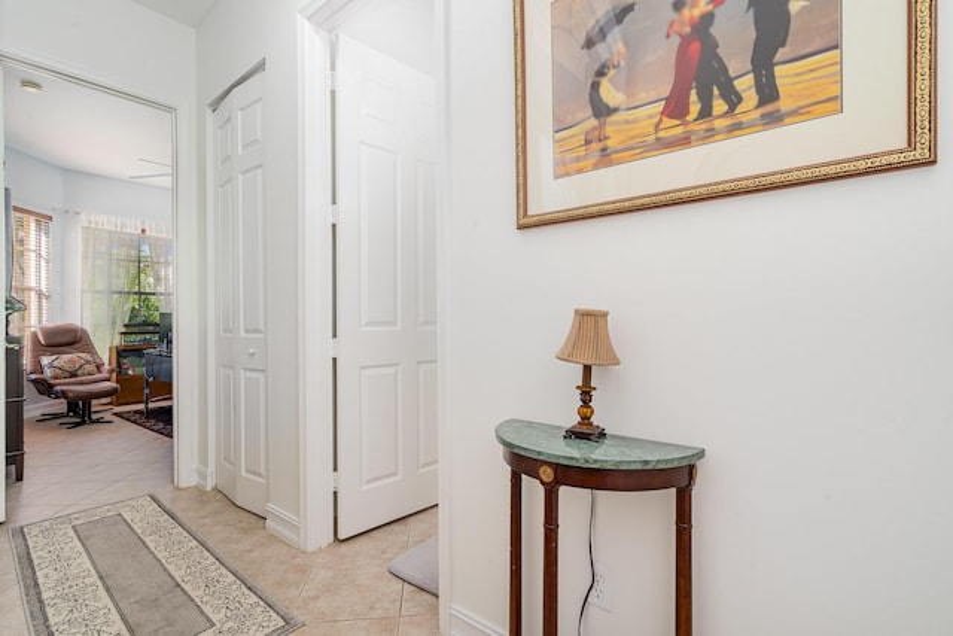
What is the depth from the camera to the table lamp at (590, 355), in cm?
114.8
